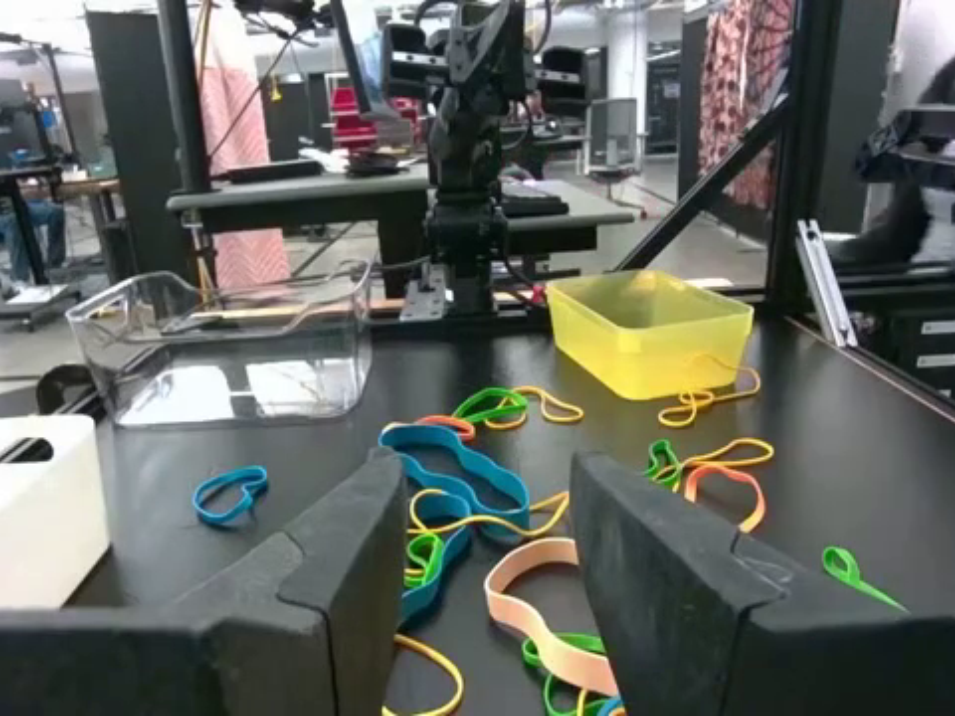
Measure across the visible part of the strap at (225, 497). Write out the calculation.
Real span ≈ 5.1 cm
Edge pixels: (196, 512), (265, 477)
Span in pixels = √((265 − 196)² + (512 − 477)²) = 77 px
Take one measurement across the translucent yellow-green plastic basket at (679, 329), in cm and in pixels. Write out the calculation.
Real span ≈ 18.4 cm
Edge pixels: (554, 335), (747, 335)
Span in pixels = 747 − 554 = 193 px
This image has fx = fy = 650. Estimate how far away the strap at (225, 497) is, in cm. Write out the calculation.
Distance from the camera = focal length × real span ÷ span in pixels = 650 × 5.1 ÷ 77 = 43.1 cm
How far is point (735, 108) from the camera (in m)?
3.99
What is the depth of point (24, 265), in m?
4.70
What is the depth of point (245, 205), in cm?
109.9
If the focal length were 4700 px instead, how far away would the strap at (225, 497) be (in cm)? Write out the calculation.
Distance from the camera = focal length × real span ÷ span in pixels = 4700 × 5.1 ÷ 77 = 311.3 cm
